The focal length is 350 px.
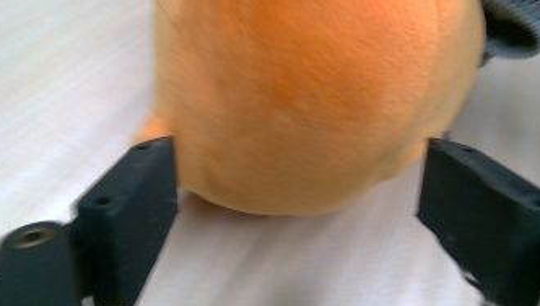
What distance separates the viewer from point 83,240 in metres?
0.064

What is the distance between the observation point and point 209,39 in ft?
0.279

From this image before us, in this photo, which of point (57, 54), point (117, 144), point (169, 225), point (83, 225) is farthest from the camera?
point (57, 54)

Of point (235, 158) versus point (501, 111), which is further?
point (501, 111)

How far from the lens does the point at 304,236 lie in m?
0.154

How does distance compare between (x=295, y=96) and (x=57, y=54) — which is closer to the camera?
(x=295, y=96)

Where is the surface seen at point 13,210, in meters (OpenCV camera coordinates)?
(-0.102, 0.023, 0.140)

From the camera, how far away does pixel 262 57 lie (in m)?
0.094

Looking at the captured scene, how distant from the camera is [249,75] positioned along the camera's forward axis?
0.097m

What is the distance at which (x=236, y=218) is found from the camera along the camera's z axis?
15.4 cm

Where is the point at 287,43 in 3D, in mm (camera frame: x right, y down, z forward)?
(4, -29, 92)

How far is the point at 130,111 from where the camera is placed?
0.180m

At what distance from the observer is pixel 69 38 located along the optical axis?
0.205 metres

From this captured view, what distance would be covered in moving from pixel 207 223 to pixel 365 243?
0.227 feet

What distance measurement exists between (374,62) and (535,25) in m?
0.087

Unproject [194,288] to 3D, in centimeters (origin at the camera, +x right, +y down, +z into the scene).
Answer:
(-2.8, 5.1, 13.4)

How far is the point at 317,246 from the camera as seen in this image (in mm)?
152

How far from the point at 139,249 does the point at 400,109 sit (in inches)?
2.98

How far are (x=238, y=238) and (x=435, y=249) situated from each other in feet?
0.291

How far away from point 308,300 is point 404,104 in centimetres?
8.4

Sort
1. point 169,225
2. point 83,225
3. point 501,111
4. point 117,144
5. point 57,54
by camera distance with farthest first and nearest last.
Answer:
1. point 501,111
2. point 57,54
3. point 117,144
4. point 169,225
5. point 83,225

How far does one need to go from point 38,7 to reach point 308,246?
0.219 meters
